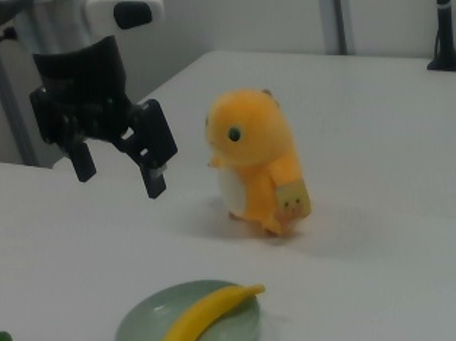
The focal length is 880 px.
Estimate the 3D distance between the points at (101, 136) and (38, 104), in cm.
7.4
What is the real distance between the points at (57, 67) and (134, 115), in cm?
7.8
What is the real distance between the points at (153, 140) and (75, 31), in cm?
12.1
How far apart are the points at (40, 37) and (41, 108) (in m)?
0.126
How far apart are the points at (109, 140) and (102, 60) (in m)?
0.082
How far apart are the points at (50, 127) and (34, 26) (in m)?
0.151
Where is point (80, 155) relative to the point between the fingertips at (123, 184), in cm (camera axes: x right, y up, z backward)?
-4.3, 3.0, 0.0
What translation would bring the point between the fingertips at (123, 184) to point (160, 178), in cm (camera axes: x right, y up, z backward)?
4.6, 0.3, 3.8
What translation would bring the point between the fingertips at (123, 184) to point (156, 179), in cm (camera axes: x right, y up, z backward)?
4.2, 0.1, 4.3
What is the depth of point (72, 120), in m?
0.847
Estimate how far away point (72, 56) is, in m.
0.795
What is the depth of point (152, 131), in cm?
82.1
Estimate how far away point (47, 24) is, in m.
0.748
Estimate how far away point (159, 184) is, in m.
0.869
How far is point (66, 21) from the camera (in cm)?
75.0
